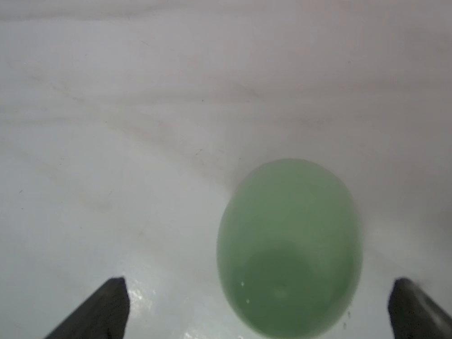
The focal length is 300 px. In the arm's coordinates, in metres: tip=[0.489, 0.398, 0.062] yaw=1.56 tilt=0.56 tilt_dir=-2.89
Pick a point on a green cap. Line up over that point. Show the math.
Green cap: at (289, 242)
Spot straight below the gripper: (258, 300)
Error right in the picture ≈ 0.010 m
Error up in the picture ≈ 0.018 m
Picture right, in the arm's axes = (cos(yaw), sin(yaw)) = (cos(1.56), sin(1.56)) = (0.011, 1.000)
Picture up, in the arm's axes = (-sin(yaw), cos(yaw)) = (-1.000, 0.011)
Move = error right · picture right + error up · picture up = 0.010 · (0.011, 1.000) + 0.018 · (-1.000, 0.011) = (-0.018, 0.010) m
New position = tip + move = (0.489, 0.398) + (-0.018, 0.010) = (0.471, 0.408) m
Distance to move = √((-0.018)² + 0.010²) = 0.021 m
Lined up to begin with (within 0.02 m)? 0.021 ≥ 0.02, so no
